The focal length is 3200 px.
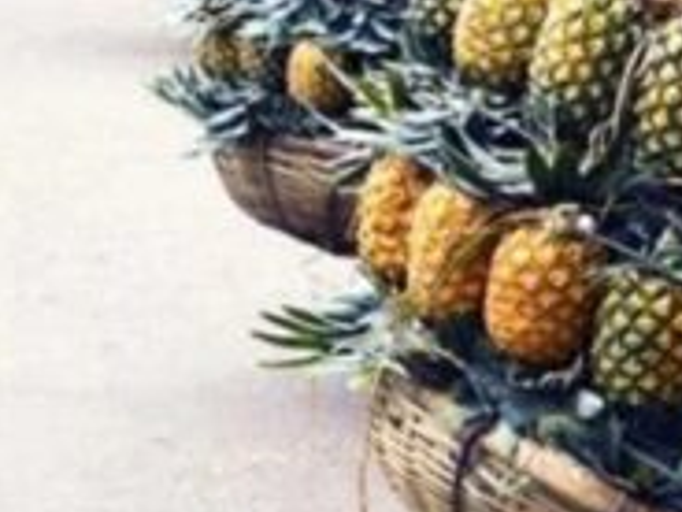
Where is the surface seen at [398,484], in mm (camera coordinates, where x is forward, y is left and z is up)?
(4781, -86, -339)

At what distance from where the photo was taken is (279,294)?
8359 millimetres

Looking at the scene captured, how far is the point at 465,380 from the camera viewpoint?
181 inches

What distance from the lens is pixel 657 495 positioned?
168 inches

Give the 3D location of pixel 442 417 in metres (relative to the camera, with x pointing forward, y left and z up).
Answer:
(4.61, -0.15, -0.23)

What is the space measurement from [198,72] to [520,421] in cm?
315

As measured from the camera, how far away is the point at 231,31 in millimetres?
7282

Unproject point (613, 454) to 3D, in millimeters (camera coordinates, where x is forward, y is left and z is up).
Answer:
(4297, -365, -267)

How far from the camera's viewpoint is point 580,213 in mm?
4387

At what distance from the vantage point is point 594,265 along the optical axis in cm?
435

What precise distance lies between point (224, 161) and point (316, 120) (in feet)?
1.30

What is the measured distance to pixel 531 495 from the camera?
173 inches

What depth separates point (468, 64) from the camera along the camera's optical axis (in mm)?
4676

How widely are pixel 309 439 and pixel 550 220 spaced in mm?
2665

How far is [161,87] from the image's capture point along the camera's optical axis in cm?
755
